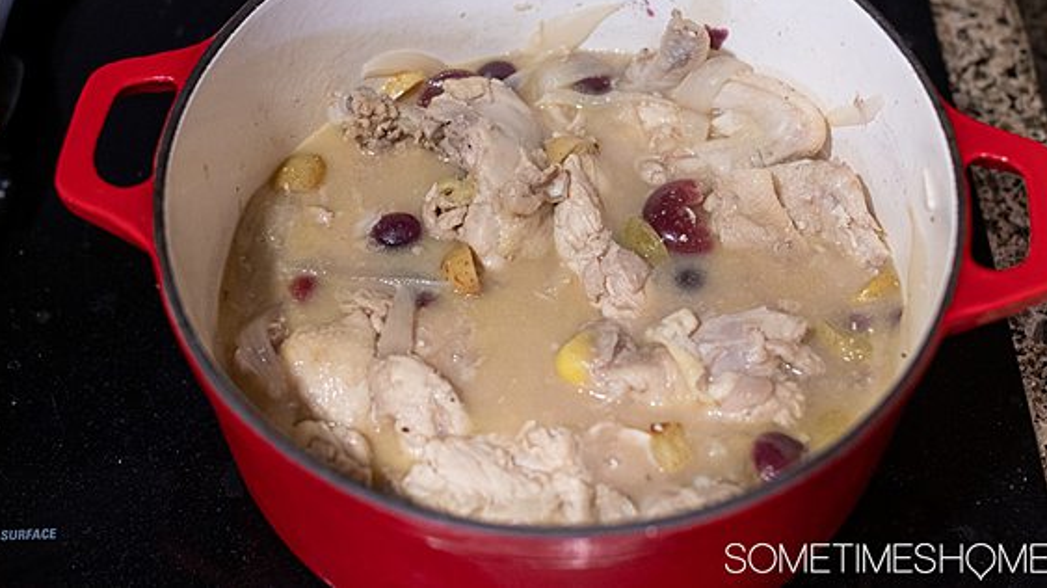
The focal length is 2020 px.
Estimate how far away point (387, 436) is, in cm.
72.3
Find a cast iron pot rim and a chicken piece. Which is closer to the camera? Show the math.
Cast iron pot rim: pixel (482, 525), depth ≈ 61.9 cm
Chicken piece: pixel (506, 477), depth ≈ 69.3 cm
Comparison: 61.9 < 69.3
Closer: cast iron pot rim
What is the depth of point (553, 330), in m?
0.757
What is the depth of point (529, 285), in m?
0.774
